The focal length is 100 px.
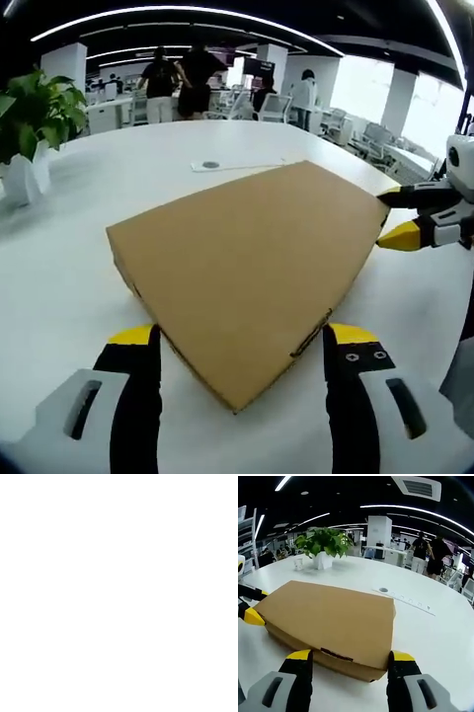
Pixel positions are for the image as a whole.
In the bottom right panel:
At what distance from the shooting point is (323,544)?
55.2 centimetres

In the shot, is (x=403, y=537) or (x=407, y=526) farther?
(x=403, y=537)

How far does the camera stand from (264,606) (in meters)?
0.157

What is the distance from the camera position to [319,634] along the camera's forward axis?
115mm

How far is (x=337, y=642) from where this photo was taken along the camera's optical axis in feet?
0.354

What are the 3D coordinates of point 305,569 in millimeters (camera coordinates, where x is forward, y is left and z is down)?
(693, 370, -192)

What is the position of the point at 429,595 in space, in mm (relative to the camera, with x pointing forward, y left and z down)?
(449, -388, 0)

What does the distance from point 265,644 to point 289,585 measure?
0.175 metres

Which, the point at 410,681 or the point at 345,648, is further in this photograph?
the point at 345,648

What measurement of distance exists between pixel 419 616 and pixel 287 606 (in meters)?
0.380

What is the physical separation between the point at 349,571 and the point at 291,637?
58.9 centimetres

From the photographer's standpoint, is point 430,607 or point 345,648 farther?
point 430,607

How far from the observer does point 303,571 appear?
0.658m

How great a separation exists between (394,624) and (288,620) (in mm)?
261

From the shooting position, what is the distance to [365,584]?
494 mm

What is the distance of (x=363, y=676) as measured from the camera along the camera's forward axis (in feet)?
0.340

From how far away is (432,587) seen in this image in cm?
55.8
